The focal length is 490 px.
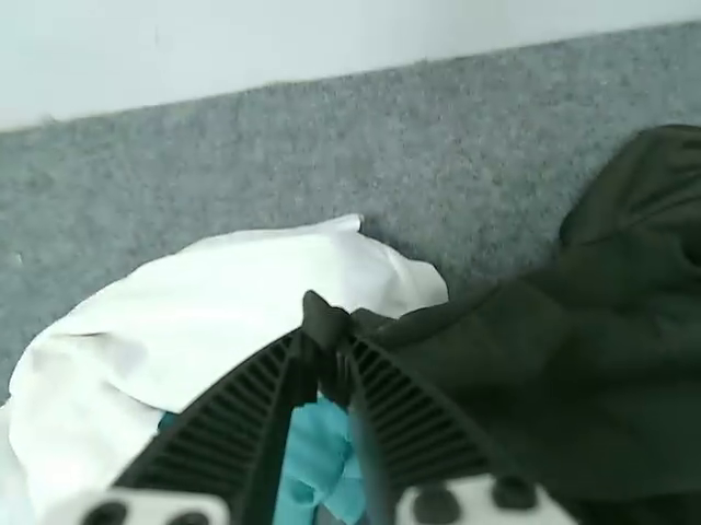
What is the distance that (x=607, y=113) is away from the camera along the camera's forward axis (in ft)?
1.022

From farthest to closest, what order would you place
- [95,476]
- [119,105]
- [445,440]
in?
[119,105], [95,476], [445,440]

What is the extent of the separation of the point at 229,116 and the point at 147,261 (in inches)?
4.77

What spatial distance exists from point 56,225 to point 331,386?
29.7cm

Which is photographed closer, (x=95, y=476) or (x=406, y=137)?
(x=95, y=476)

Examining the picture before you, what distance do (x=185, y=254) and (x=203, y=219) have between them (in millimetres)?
79

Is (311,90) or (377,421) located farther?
(311,90)

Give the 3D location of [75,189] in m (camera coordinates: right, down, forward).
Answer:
(-0.195, -0.053, 0.355)

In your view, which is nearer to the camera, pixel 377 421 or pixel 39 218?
pixel 377 421

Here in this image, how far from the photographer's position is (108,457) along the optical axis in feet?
0.773

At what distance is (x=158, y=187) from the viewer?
1.128 feet

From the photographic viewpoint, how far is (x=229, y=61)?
13.76 inches

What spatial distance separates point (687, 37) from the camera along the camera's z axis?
0.325m

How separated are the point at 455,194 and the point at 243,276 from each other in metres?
0.143

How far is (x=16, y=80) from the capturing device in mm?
356

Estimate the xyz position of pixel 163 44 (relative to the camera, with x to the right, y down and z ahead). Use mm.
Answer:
(-125, -149, 336)

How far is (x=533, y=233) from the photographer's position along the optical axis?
28.7cm

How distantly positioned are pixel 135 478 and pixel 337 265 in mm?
159

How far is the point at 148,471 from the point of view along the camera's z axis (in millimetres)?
83

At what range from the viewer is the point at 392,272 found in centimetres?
24.2

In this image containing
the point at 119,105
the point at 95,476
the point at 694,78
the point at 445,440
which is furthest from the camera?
the point at 119,105

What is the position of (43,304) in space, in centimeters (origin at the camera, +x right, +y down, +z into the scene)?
(-19.6, 2.6, 31.9)

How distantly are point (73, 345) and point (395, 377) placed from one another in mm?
199
